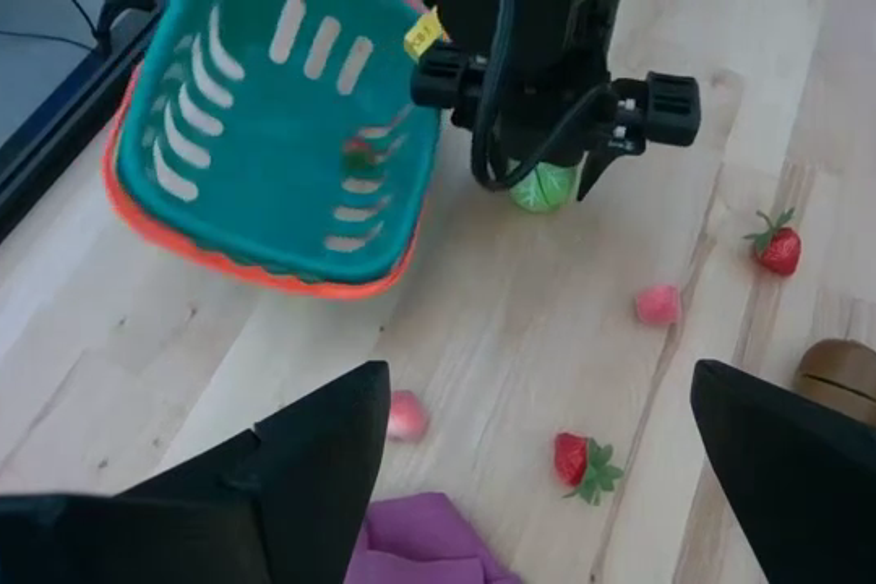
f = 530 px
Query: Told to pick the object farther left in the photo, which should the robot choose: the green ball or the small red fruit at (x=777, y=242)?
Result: The green ball
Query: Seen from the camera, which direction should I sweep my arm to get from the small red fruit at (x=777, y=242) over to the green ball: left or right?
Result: Left
